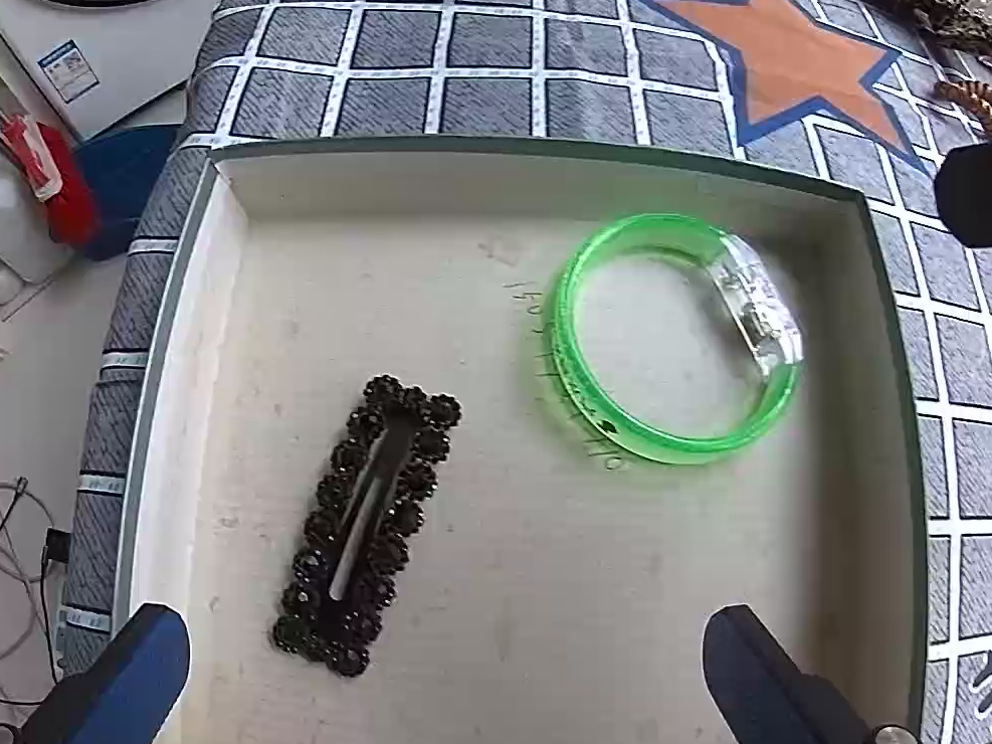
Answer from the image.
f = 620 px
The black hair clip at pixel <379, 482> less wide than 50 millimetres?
yes
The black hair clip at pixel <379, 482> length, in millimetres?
80 millimetres
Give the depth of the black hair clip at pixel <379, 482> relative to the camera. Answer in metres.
0.165 metres
